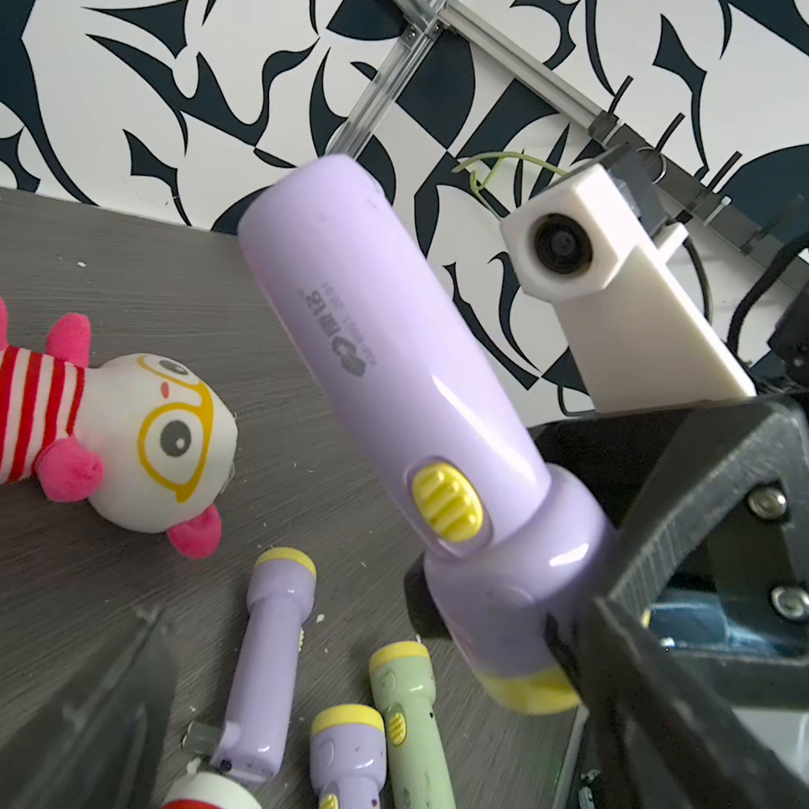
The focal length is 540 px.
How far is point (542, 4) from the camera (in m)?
0.780
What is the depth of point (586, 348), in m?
0.186
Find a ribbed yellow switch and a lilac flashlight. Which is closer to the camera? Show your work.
Ribbed yellow switch: at (448, 501), depth ≈ 11.0 cm
Lilac flashlight: at (250, 752), depth ≈ 28.0 cm
Compare the depths: 11.0 < 28.0
Closer to the camera: ribbed yellow switch
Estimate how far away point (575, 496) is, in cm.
11.9
